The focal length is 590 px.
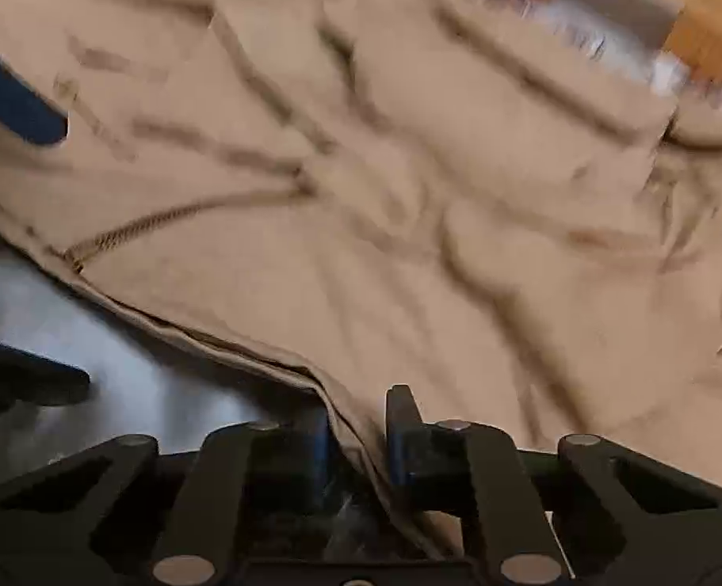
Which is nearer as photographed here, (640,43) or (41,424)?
(41,424)

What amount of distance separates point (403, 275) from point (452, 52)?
21.4cm

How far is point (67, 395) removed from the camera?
0.155 metres

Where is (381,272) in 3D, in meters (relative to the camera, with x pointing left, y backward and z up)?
(-0.009, -0.258, 0.009)

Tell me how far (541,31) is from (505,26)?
0.033 metres

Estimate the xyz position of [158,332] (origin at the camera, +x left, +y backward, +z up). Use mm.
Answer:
(62, -175, -12)

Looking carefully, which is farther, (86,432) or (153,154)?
(153,154)

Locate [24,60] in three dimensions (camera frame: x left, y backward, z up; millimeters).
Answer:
(181, -263, 122)

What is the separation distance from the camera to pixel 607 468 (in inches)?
3.18

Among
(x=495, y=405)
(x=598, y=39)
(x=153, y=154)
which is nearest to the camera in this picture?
(x=495, y=405)

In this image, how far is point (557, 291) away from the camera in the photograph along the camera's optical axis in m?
0.300

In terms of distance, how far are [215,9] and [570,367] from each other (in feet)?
1.036

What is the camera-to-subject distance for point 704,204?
0.380 metres

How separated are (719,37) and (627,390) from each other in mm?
540

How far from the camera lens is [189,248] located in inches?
8.42

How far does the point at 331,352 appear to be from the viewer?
201 mm

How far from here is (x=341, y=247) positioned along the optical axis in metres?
0.254

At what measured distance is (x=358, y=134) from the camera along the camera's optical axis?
324 millimetres

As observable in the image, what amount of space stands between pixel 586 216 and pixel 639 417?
139 millimetres

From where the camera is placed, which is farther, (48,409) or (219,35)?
(219,35)

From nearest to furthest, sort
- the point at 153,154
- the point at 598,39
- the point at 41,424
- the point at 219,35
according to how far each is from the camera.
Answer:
the point at 41,424, the point at 153,154, the point at 219,35, the point at 598,39

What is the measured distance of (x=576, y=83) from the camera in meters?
0.390

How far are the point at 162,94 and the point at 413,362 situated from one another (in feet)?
0.648
